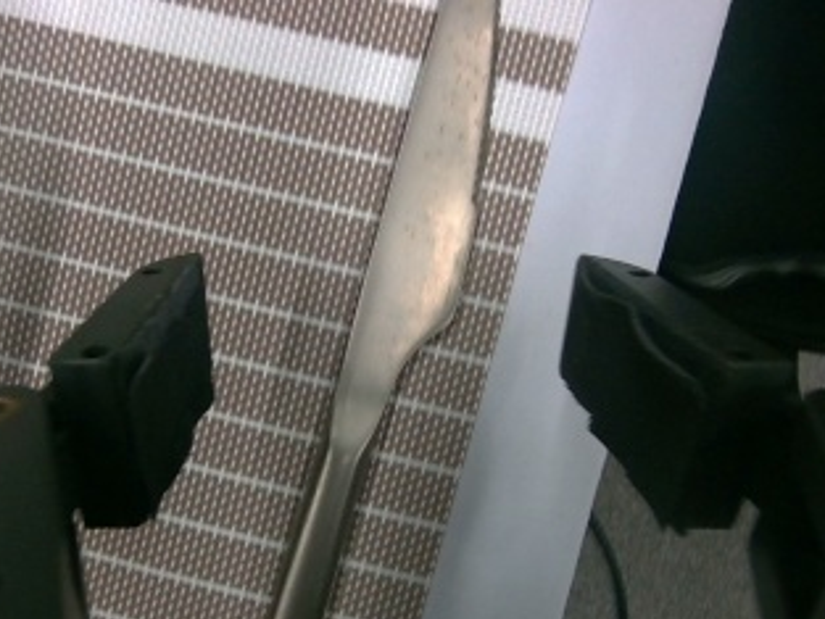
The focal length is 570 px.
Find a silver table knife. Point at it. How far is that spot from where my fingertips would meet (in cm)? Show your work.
Where the fingertips would meet: pixel (399, 326), depth ≈ 11.2 cm
Silver table knife: pixel (428, 225), depth ≈ 12.6 cm
Ahead = object depth - fingertip depth = 12.6 - 11.2 = 1.4 cm
Right of the fingertips ≈ 0.8 cm
Down from the fingertips ≈ -2.2 cm
Distance = sqrt(ahead^2 + right^2 + down^2) = sqrt(1.4^2 + 0.8^2 + (-2.2)^2) = 2.7 cm
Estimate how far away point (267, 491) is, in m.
0.130
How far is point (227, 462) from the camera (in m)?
0.130
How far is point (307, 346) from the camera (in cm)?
12.9
